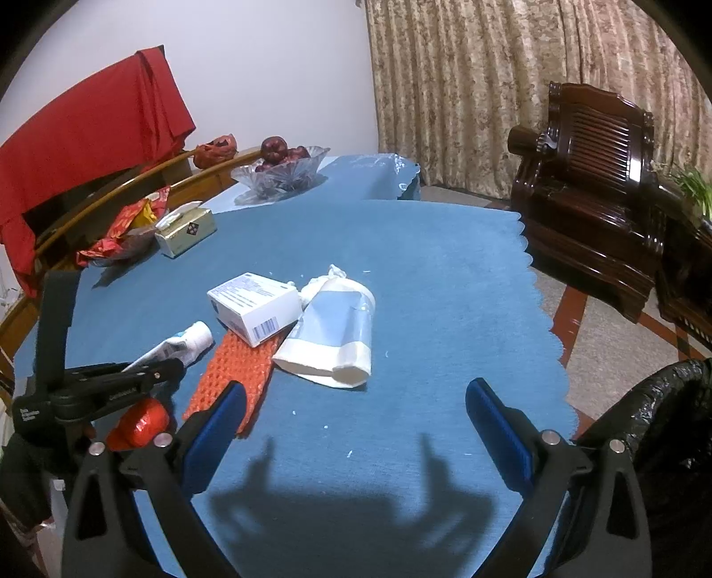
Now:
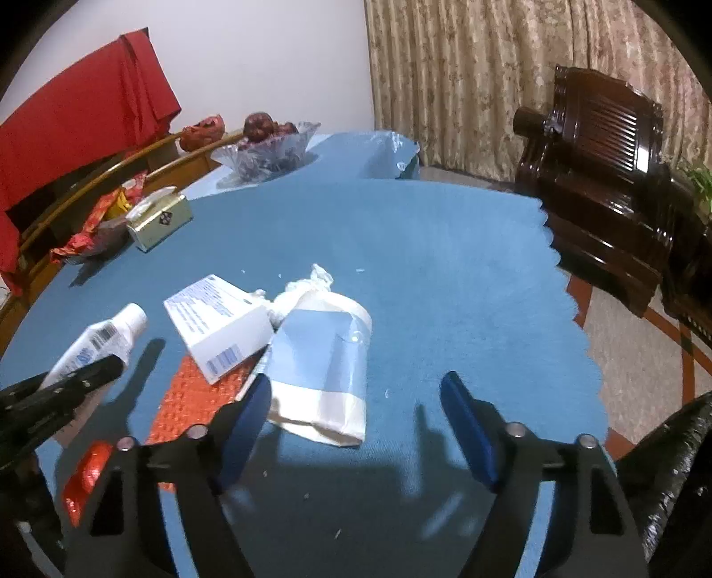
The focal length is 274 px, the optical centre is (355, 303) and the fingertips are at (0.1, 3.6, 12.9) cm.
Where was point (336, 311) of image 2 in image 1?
[350, 291]
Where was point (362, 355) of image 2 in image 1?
[368, 320]
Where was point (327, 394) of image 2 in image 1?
[343, 347]
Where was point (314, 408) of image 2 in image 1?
[334, 359]
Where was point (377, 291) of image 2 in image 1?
[379, 285]
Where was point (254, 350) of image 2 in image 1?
[287, 323]
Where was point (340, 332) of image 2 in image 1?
[353, 305]
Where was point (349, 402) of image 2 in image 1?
[359, 347]
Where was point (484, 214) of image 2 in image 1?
[468, 228]
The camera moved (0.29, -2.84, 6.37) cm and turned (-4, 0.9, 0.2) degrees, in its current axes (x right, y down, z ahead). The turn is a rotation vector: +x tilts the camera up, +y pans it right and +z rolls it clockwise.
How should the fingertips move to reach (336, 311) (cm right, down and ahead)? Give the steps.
Match in image 1: (350, 291)
Lens distortion: small
With the camera's turn undone = (350, 291) rotated by (4, -0.9, -0.2) degrees = (346, 272)
Shift in y = 272 − 311 = -39 px
Pixels from centre = 272 − 303 = -31 px
Depth = (focal length × move down − pixels from centre × move ahead) / shift = (274 × (-2.84) − (-31) × 6.37) / (-39) = (-778.16 − (-197.47)) / (-39) = -580.69 / (-39) = 14.9 cm
Right of the camera = (x − centre x) × depth / focal length = (336 − 355) × 14.9 / 274 = -1.0 cm
Down from the camera = (y − centre y) × depth / focal length = (311 − 303) × 14.9 / 274 = 0.4 cm
From the fingertips = (right, down, depth) − fingertips = (-1.0, 0.4, 14.9) − (0.1, 3.6, 12.9) = (-1.1, -3.2, 2.0) cm
Between the fingers? no
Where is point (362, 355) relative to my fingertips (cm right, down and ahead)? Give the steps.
Match in image 1: (368, 320)
Lens distortion: small
With the camera's turn undone = (368, 320) rotated by (4, -0.9, -0.2) degrees = (364, 301)
Shift in y = 301 − 355 = -54 px
Pixels from centre = 301 − 303 = -2 px
Depth = (focal length × move down − pixels from centre × move ahead) / shift = (274 × (-2.84) − (-2) × 6.37) / (-54) = (-778.16 − (-12.74)) / (-54) = -765.42 / (-54) = 14.2 cm
Right of the camera = (x − centre x) × depth / focal length = (362 − 355) × 14.2 / 274 = 0.4 cm
Down from the camera = (y − centre y) × depth / focal length = (355 − 303) × 14.2 / 274 = 2.7 cm
From the fingertips = (right, down, depth) − fingertips = (0.4, 2.7, 14.2) − (0.1, 3.6, 12.9) = (0.3, -0.9, 1.3) cm
Between the fingers? maybe
